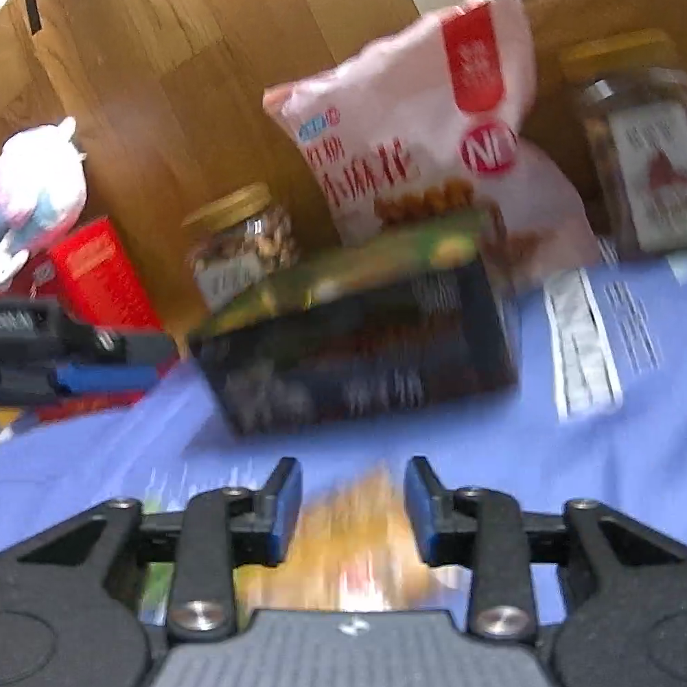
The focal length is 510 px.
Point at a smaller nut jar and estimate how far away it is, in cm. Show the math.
Pixel: (244, 230)
Edge pixels: (192, 269), (286, 212)
Size in pixels = sqrt((286 - 192)^2 + (269 - 212)^2) = 110 px
Actual size: about 10.1 cm
Depth = focal length * actual size / size in pixels = 510 * 10.1 / 110 = 46.8 cm
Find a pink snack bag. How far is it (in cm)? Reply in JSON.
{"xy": [404, 134], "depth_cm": 35.8}
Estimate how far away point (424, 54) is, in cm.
33.5
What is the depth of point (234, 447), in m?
0.34
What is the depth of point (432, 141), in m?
0.35
